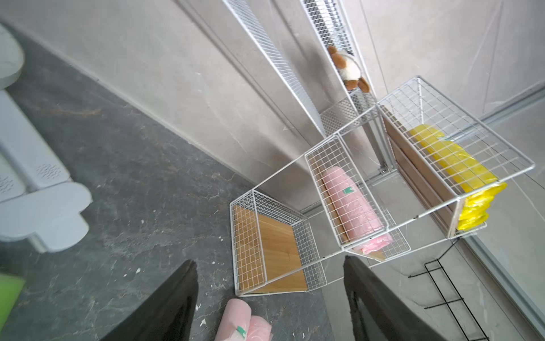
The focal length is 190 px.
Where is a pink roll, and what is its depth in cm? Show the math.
Position in the image: (233, 328)
Opposite edges: (221, 318), (249, 327)
Size in pixels = sqrt((249 - 221)^2 + (327 - 318)^2) = 29 px
Real size: about 4.7 cm
Depth = focal length * real size / size in pixels = 190 * 4.7 / 29 = 30.8 cm
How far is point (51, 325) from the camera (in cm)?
19.2
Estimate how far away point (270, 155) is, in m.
0.617
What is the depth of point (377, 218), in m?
0.318
